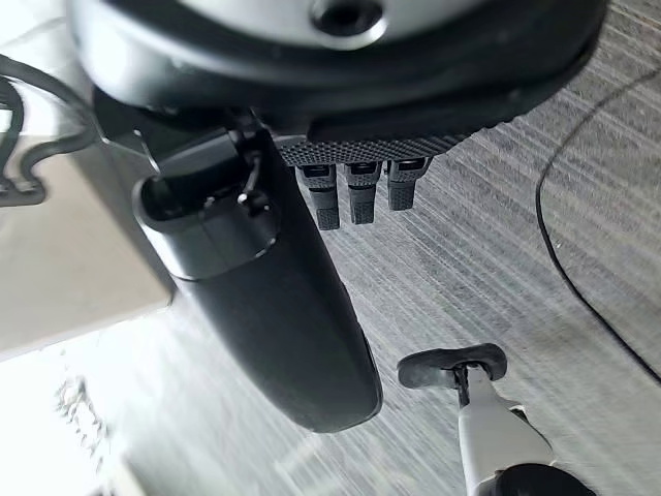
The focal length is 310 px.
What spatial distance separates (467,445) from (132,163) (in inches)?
64.67

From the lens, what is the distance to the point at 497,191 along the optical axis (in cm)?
56.1

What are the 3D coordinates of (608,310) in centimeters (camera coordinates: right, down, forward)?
(45.4, 8.6, 50.4)

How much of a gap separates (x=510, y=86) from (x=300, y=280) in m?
0.055

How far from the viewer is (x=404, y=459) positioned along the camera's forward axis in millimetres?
797

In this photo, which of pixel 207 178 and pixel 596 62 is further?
pixel 596 62

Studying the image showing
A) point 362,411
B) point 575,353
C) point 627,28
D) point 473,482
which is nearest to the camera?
point 362,411

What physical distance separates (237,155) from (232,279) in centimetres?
2.6

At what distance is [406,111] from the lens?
5.5 cm

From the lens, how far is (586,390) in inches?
21.38

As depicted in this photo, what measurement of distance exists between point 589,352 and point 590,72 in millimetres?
446

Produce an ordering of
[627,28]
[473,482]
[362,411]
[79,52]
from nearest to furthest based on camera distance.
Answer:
[79,52] < [362,411] < [473,482] < [627,28]

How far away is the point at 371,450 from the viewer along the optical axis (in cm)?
85.7

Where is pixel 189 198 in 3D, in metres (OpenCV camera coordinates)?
(-0.029, -0.012, 0.065)

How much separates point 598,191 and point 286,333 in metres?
0.601

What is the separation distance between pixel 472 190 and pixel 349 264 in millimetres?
331

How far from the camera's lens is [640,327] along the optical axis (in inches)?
19.00

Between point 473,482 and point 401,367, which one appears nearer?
point 473,482

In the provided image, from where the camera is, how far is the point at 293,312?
0.253 ft

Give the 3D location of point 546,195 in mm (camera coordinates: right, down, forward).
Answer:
(364, -103, 522)

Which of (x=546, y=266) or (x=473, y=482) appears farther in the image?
(x=546, y=266)

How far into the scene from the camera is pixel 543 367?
0.573 m

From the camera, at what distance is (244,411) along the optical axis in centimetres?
120.2
